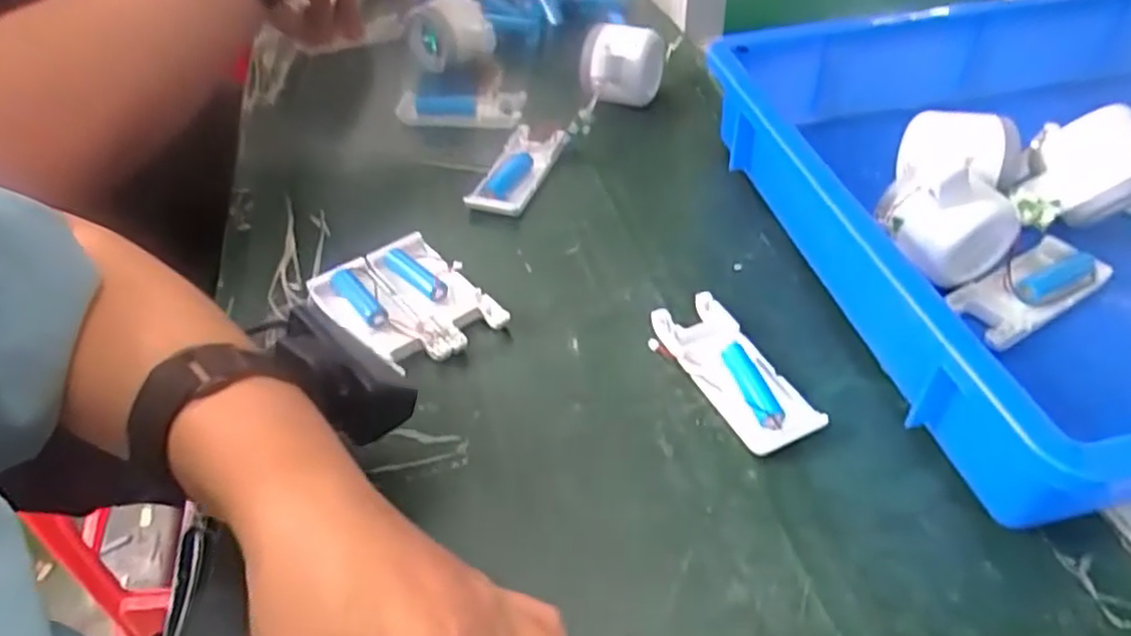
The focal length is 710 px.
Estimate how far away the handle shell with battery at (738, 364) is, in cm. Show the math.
Edges: (659, 308), (791, 443)
Actual size ≈ 10.0 cm
Size in the image = √((791 − 659)² + (443 − 308)²) = 189 px
Distance from the camera = focal length × actual size ÷ size in the image = 710 × 10.0 ÷ 189 = 37.6 cm
